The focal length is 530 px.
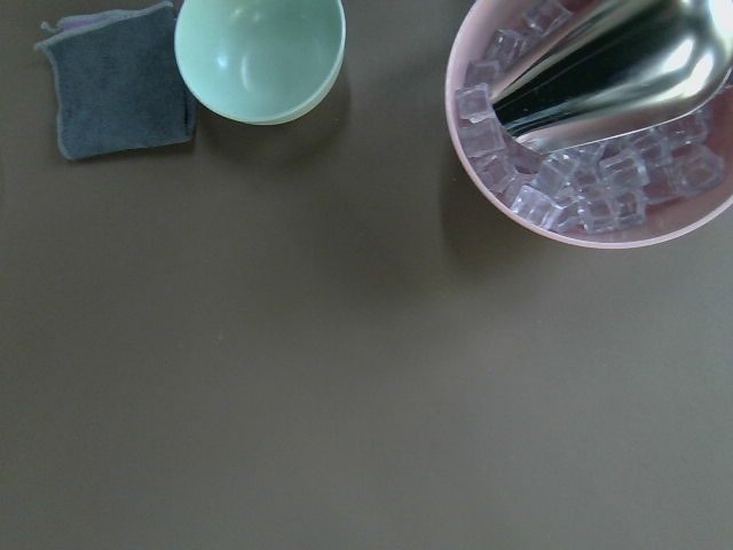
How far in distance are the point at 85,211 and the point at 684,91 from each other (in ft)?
1.57

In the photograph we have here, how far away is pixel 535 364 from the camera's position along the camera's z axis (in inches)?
16.69

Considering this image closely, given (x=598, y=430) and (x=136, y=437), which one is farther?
(x=136, y=437)

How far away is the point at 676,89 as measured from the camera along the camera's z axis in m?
0.33

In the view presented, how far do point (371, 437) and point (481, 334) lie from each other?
12.4 cm

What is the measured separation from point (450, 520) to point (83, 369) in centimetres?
34.1

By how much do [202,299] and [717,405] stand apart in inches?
16.67

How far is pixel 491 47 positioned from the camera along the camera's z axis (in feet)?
1.25

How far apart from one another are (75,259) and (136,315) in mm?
79

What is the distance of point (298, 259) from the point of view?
45.2cm

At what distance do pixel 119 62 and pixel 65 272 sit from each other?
19.5 cm

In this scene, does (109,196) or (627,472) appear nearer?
(627,472)

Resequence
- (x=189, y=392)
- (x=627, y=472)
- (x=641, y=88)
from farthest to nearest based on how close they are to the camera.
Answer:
(x=189, y=392)
(x=627, y=472)
(x=641, y=88)

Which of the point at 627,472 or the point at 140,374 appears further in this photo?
the point at 140,374

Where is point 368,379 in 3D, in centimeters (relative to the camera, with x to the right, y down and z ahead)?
(0.0, 8.8, 43.9)

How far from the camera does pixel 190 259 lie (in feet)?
1.52

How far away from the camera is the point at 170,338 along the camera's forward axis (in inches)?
18.15

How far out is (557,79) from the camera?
0.35m

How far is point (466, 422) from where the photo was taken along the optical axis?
0.43 meters

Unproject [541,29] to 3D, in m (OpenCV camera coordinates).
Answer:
(0.119, -0.168, 0.365)

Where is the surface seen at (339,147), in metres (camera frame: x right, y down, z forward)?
(-0.024, -0.108, 0.454)

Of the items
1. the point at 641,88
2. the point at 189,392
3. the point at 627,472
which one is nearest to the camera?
the point at 641,88

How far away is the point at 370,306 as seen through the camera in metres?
0.44
